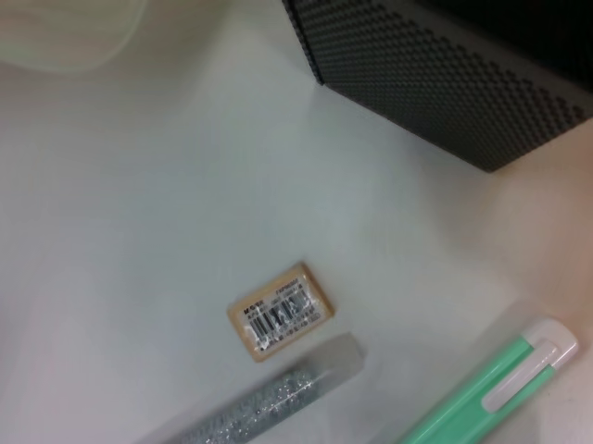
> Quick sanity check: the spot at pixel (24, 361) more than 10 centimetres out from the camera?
yes
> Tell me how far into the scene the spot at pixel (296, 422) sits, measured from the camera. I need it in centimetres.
20.1 centimetres
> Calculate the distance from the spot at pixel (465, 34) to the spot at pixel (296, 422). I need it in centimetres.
15.0 centimetres
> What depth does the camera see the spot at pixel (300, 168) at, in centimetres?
20.6 centimetres
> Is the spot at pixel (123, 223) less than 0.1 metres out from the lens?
no
